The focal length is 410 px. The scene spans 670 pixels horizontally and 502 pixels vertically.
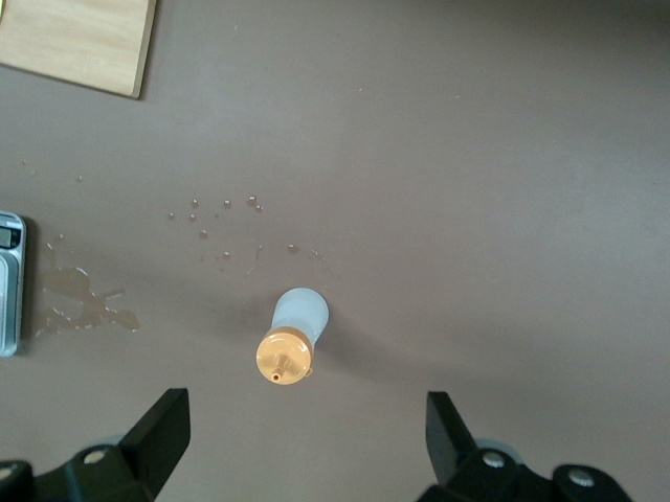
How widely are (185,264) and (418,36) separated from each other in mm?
418

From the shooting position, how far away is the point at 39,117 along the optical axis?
538 mm

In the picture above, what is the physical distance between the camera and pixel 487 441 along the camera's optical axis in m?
0.548

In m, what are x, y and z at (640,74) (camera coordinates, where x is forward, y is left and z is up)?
(0.478, -0.360, 0.212)

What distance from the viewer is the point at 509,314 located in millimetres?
526

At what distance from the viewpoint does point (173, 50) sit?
0.514 meters

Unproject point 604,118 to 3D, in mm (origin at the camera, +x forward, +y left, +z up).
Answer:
(487, -324, 163)

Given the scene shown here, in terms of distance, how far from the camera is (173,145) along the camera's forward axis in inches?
20.86

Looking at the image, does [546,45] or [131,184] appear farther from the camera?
[131,184]

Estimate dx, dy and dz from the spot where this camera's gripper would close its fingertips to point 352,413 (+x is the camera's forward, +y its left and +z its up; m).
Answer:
(0.397, -0.031, -0.164)

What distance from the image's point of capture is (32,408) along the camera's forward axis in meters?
0.598

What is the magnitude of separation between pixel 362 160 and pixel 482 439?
407mm

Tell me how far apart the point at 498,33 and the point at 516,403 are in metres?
0.472

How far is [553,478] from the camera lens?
100 millimetres

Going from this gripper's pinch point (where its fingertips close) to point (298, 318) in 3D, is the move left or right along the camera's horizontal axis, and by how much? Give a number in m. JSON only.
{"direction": "left", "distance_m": 0.032}

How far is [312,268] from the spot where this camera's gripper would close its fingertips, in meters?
0.376

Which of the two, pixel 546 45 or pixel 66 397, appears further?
pixel 66 397

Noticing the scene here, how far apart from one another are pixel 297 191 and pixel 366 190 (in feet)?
0.293

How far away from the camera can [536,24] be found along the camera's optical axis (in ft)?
1.570

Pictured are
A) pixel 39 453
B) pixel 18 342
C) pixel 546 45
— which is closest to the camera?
pixel 546 45

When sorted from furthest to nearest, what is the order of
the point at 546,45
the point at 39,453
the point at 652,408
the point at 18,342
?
the point at 39,453, the point at 18,342, the point at 652,408, the point at 546,45

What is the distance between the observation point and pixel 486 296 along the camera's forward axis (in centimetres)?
52.6

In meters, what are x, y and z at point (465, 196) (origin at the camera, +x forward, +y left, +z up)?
(0.511, -0.161, 0.072)

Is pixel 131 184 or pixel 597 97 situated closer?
pixel 597 97

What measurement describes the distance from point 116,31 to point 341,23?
0.282 m

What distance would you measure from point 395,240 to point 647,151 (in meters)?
0.323

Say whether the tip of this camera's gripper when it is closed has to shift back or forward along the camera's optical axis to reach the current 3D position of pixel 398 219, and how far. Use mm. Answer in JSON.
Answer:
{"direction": "forward", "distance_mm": 357}
